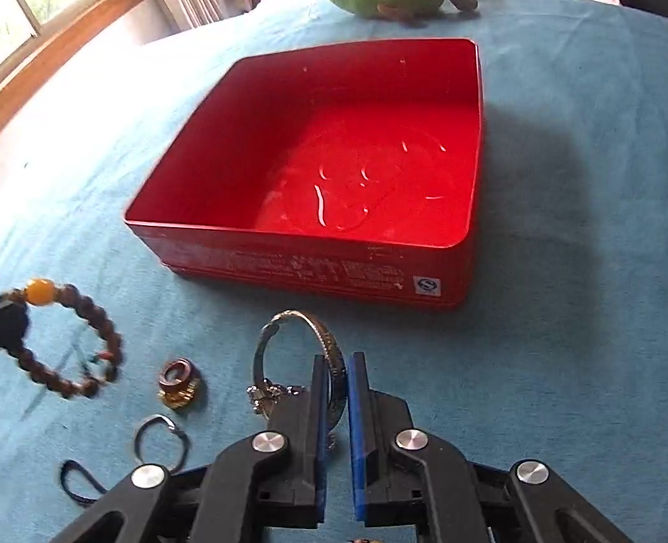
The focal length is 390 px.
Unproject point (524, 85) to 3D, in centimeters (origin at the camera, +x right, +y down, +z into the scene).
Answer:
(19.5, -19.0, 33.3)

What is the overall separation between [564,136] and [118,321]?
0.422 meters

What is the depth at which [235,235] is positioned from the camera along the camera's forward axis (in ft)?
0.753

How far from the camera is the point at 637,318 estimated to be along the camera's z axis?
196mm

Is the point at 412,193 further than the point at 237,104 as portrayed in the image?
No

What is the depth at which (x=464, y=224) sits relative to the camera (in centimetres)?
26.5

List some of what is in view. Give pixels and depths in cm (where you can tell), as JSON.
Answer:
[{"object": "small ring", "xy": [161, 438]}, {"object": "silver bangle", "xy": [302, 325]}, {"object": "round charm", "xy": [177, 382], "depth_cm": 24.6}]

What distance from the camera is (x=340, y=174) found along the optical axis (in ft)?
1.064

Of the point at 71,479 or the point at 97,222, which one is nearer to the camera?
the point at 71,479

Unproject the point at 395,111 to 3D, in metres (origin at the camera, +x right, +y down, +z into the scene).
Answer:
(0.060, -0.155, 0.354)

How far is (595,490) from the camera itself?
6.13 inches

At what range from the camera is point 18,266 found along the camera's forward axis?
0.404 metres

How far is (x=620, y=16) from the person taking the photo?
1.260ft

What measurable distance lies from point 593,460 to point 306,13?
0.704m

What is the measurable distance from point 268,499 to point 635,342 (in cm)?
23.7

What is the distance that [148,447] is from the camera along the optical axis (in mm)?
236

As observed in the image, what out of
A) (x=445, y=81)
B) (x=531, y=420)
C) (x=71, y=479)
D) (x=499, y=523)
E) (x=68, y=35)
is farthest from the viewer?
(x=68, y=35)

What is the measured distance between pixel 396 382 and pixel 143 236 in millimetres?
211
